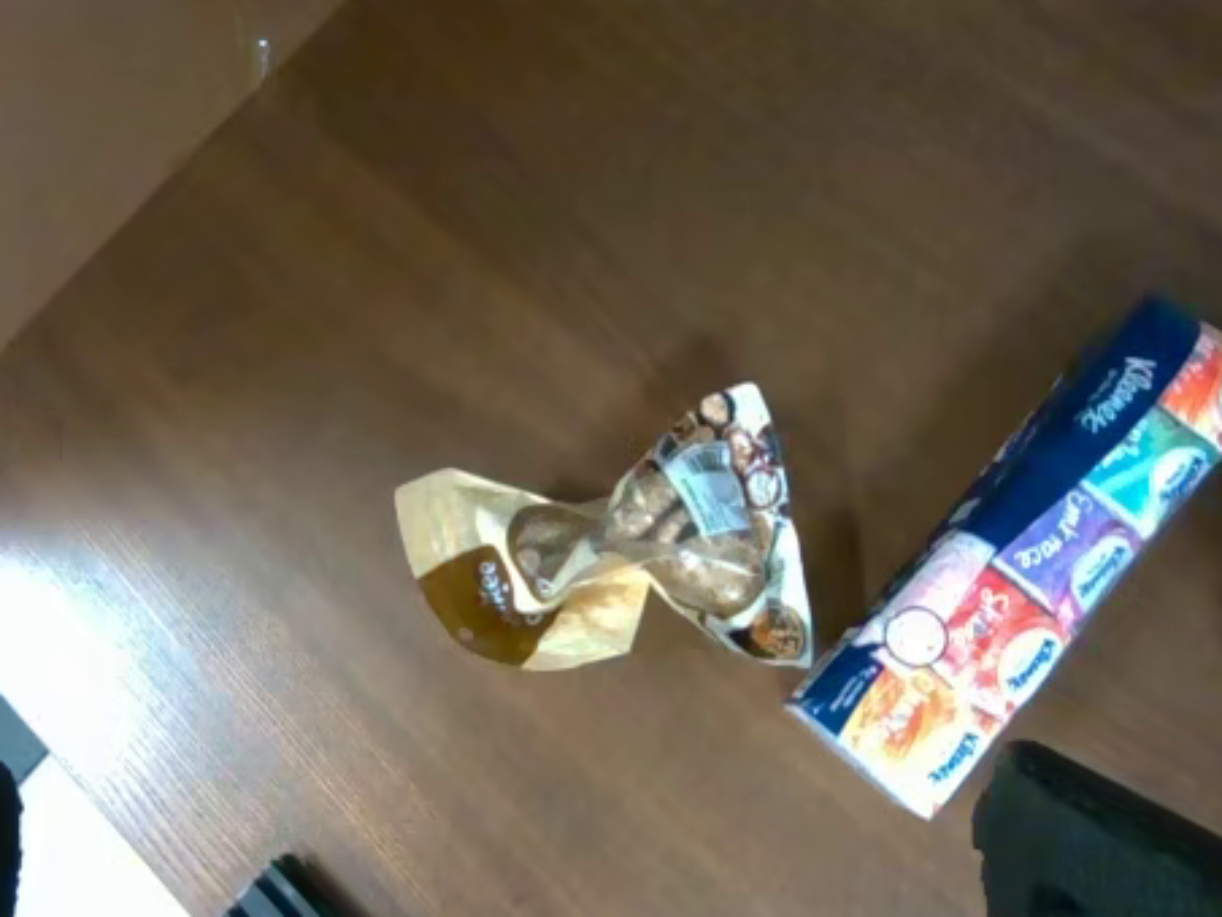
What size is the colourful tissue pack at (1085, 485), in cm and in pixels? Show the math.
Physical span ≈ 26.1 cm
Edges: (856, 764), (1212, 332)
Span in pixels = √((1212 - 856)² + (764 - 332)²) = 560 px
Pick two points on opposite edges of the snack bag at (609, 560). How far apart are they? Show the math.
Physical span ≈ 18.4 cm
Edges: (427, 601), (792, 520)
Span in pixels = √((792 - 427)² + (601 - 520)²) = 374 px
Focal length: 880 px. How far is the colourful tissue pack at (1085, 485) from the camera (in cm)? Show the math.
Distance from the camera = focal length · physical span / span in pixels = 880 · 26.1 / 560 = 41.0 cm
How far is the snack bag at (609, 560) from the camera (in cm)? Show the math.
Distance from the camera = focal length · physical span / span in pixels = 880 · 18.4 / 374 = 43.3 cm
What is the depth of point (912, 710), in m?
0.39
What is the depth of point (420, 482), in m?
0.43
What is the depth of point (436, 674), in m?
0.48
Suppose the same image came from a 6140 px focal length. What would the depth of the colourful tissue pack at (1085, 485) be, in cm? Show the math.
Distance from the camera = focal length · physical span / span in pixels = 6140 · 26.1 / 560 = 286.2 cm
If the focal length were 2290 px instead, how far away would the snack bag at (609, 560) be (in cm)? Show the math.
Distance from the camera = focal length · physical span / span in pixels = 2290 · 18.4 / 374 = 112.7 cm
